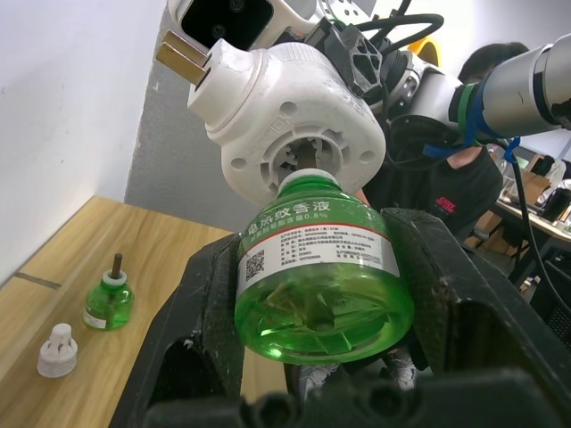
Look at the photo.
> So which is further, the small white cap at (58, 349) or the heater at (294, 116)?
The small white cap
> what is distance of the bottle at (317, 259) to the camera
0.072 meters
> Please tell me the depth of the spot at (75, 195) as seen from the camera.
0.475 meters
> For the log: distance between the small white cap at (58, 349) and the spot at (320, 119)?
0.265 meters
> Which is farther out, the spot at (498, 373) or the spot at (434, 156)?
The spot at (434, 156)
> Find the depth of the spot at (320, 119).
0.118 meters
